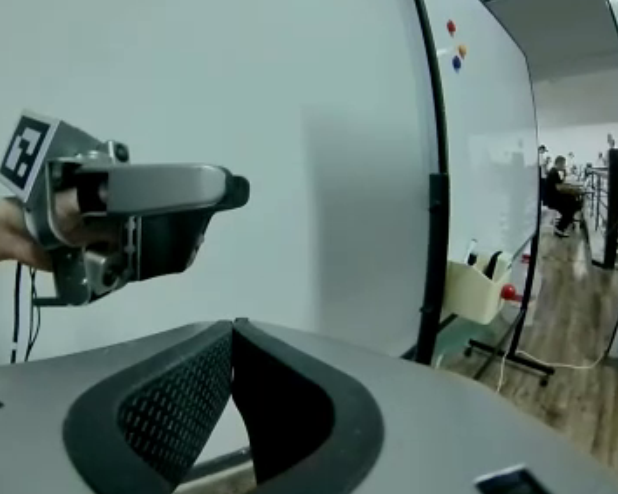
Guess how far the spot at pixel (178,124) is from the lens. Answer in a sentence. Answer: The estimated depth of the spot at pixel (178,124) from the camera is 55.7 centimetres.
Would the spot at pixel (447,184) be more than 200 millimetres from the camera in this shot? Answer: Yes
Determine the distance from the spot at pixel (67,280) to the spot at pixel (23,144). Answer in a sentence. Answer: The segment joining the spot at pixel (67,280) and the spot at pixel (23,144) has a length of 11.1 centimetres.
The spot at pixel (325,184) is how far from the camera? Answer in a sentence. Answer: Looking through the camera, the spot at pixel (325,184) is about 90.5 centimetres away.
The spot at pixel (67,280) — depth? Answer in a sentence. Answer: Along the camera's viewing axis, the spot at pixel (67,280) is 14.5 centimetres out.
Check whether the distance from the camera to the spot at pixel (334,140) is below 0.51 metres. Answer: No
